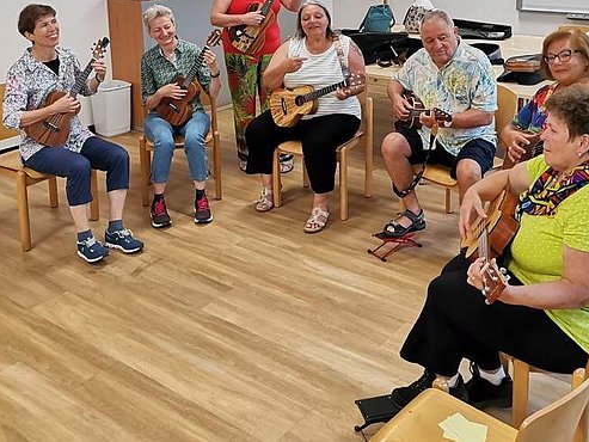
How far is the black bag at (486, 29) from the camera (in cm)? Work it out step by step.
Edge pixels: (455, 26), (512, 33)
True size ~ 35.0 cm
Size in the image = sqrt((512 - 455)**2 + (33 - 26)**2) = 57 px
Focal length ~ 800 px
Depth = focal length * true size / size in the image = 800 * 35.0 / 57 = 491.2 cm
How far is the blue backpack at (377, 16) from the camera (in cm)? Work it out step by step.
Edge pixels: (361, 22), (395, 22)
True size ~ 19.9 cm
Size in the image = 395 - 361 = 34 px
Depth = focal length * true size / size in the image = 800 * 19.9 / 34 = 468.2 cm
